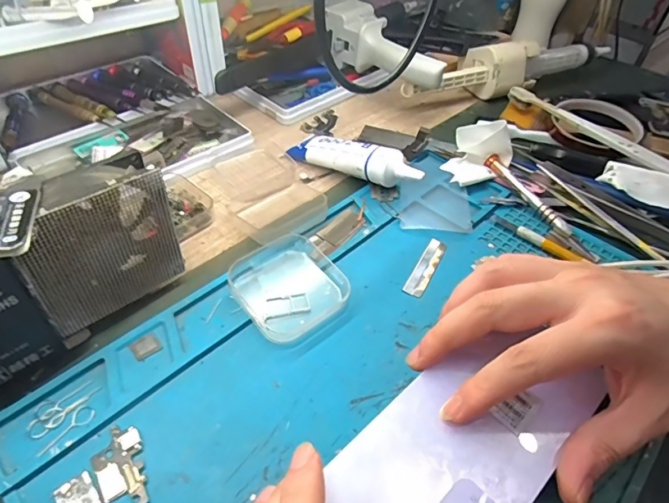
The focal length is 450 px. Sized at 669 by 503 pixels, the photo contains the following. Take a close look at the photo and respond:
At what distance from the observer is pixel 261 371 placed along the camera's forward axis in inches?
9.87

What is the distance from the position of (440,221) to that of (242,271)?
0.15 meters

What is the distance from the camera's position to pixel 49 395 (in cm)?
23.5

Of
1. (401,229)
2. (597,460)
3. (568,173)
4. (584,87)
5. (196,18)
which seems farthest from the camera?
(584,87)

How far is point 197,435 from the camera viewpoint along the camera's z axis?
224mm

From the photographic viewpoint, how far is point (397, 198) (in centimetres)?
35.6

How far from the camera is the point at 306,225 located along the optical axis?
33.1cm

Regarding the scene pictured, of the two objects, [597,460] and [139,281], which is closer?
[597,460]

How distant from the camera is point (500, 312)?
221mm

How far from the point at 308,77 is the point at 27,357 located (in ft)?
1.25

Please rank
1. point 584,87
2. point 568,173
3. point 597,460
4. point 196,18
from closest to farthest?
1. point 597,460
2. point 568,173
3. point 196,18
4. point 584,87

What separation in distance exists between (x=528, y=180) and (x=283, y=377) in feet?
0.86

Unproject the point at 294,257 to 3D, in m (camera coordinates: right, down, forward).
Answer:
(-0.027, 0.004, 0.304)

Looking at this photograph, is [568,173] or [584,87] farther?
[584,87]

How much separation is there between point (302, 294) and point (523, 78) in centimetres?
35.6

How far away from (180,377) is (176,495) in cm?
6.0

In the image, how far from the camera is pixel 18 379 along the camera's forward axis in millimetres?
238

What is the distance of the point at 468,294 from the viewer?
240 millimetres

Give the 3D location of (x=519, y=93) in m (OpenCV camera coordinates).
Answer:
(0.181, -0.155, 0.440)

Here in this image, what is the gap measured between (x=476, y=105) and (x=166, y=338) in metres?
0.39

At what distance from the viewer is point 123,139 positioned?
0.40 m

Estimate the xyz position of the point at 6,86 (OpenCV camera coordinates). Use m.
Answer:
(-0.314, -0.158, 0.430)
